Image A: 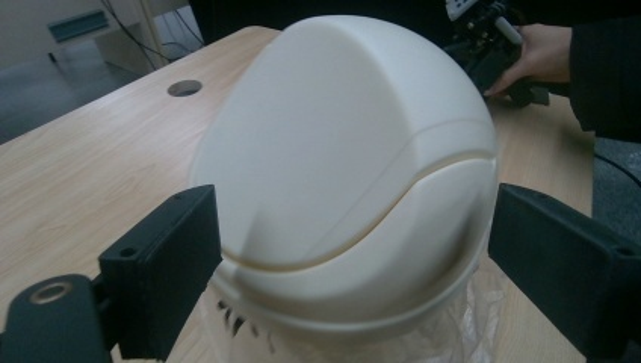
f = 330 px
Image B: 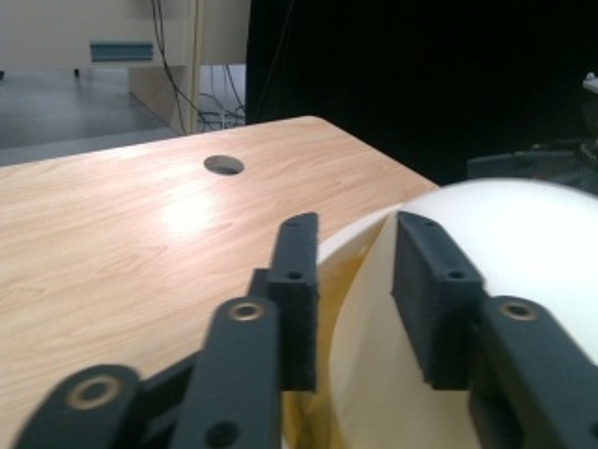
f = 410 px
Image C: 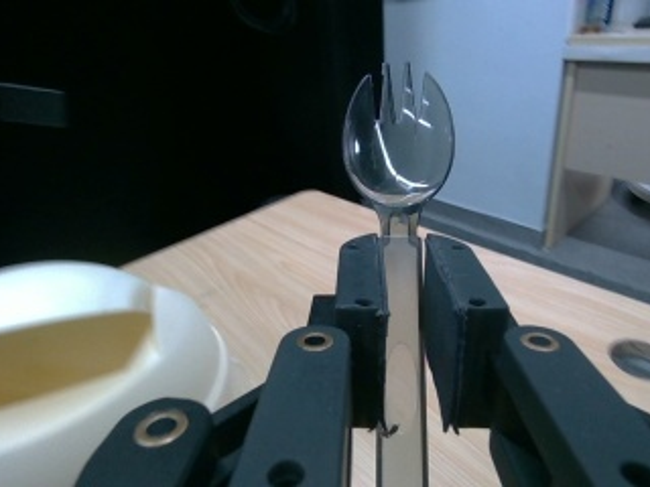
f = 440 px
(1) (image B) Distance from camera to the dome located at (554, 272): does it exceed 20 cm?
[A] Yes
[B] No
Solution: B
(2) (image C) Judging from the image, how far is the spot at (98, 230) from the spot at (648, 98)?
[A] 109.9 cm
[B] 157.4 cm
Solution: B
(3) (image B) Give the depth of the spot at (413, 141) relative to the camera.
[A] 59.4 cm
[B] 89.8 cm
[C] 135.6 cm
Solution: C
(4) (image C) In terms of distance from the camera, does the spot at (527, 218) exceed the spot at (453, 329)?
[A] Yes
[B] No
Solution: A
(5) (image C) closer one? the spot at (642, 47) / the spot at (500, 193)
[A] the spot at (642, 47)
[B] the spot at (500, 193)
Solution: A
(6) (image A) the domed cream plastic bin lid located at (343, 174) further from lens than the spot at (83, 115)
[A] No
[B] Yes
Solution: A
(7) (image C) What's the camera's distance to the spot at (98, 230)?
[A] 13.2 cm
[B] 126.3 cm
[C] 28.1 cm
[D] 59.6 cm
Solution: B
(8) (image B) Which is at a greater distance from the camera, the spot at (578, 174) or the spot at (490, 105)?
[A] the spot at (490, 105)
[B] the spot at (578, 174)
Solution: A
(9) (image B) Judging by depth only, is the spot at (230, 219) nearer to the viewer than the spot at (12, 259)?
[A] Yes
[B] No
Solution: B
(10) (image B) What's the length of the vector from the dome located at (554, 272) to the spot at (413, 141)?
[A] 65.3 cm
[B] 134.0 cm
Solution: B
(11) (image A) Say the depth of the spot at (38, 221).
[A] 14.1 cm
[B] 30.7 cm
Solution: B
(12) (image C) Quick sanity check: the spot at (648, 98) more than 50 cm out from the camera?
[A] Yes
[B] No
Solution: A
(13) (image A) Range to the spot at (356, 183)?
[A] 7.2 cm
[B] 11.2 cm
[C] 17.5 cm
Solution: B
